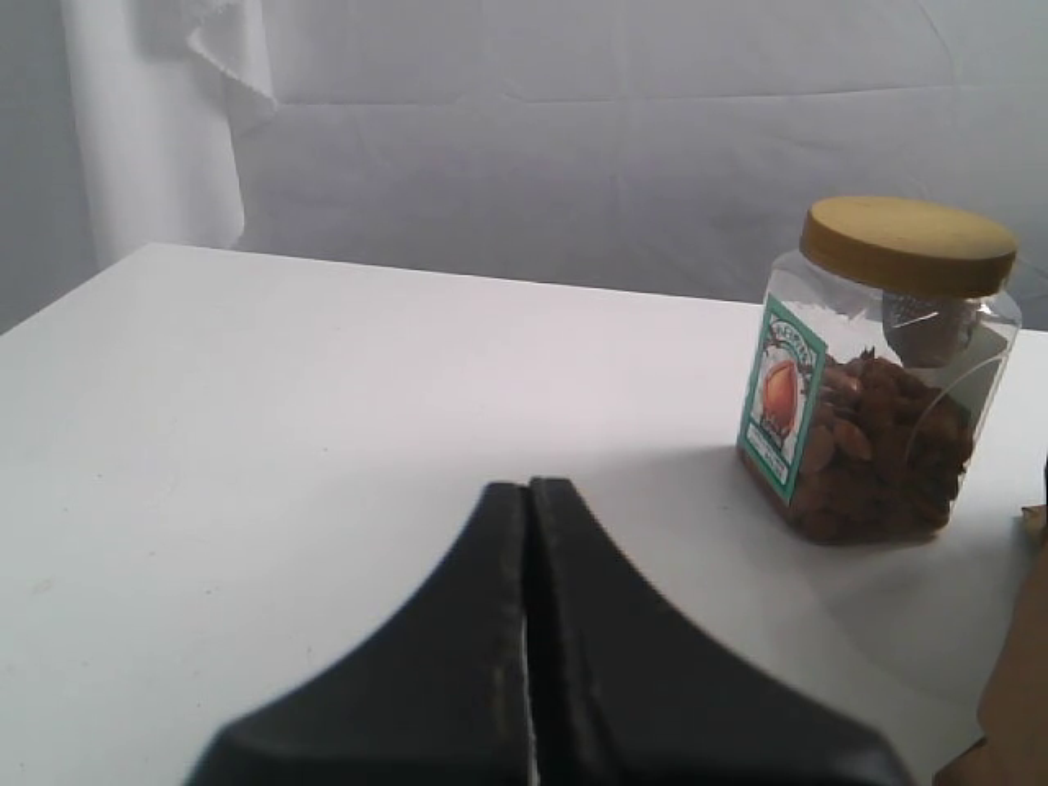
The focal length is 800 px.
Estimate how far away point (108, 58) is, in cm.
76.2
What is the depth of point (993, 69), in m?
0.751
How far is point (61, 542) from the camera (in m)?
0.387
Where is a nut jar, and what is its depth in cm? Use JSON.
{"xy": [889, 326], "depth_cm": 33.9}
